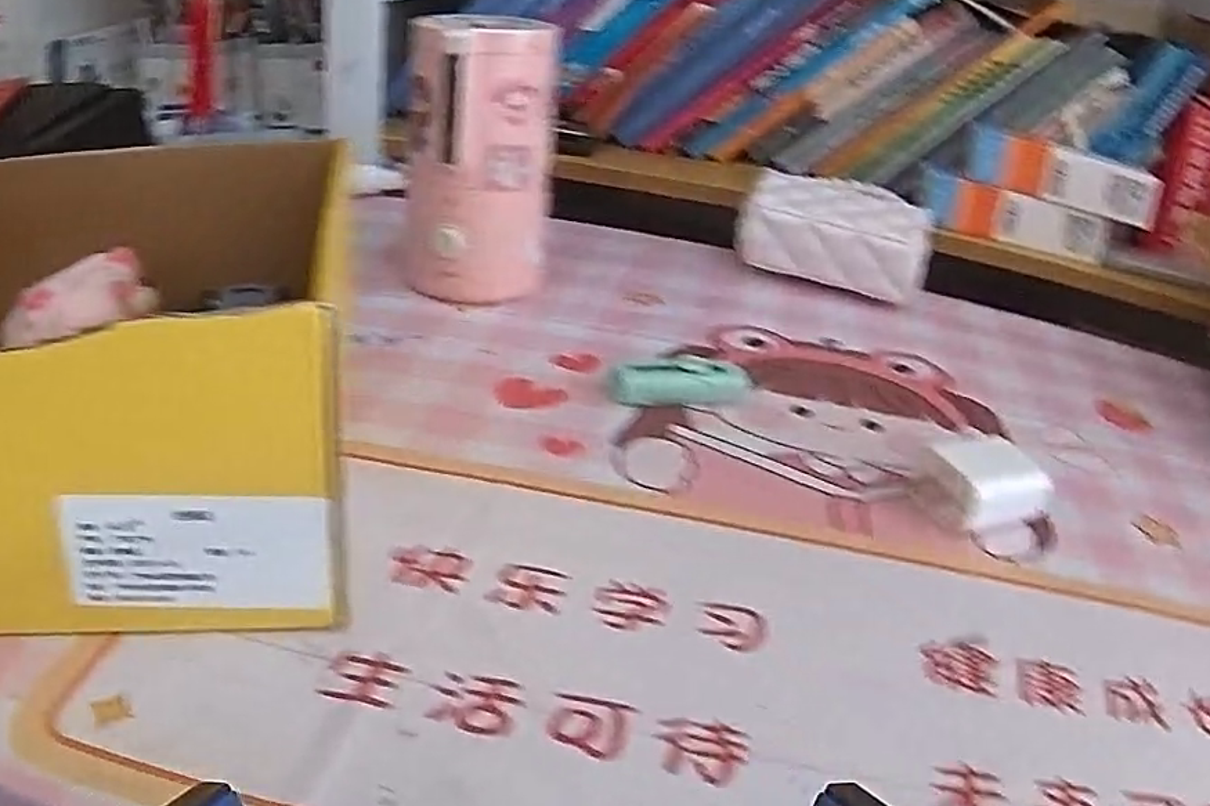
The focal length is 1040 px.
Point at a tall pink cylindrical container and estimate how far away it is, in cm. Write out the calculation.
Pixel: (481, 159)
Edge pixels: (409, 158), (550, 164)
Size in the image = sqrt((550 - 409)^2 + (164 - 158)^2) = 141 px
Physical size: about 8.0 cm
Depth = focal length * physical size / size in the image = 1040 * 8.0 / 141 = 59.0 cm
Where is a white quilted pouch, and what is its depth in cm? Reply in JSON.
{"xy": [827, 232], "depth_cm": 62.2}
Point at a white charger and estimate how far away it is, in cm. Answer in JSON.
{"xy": [989, 476], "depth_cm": 41.2}
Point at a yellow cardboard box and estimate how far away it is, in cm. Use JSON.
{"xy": [8, 461], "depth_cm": 29.2}
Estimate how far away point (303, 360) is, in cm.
28.9
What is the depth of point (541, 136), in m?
0.549
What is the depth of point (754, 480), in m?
0.446
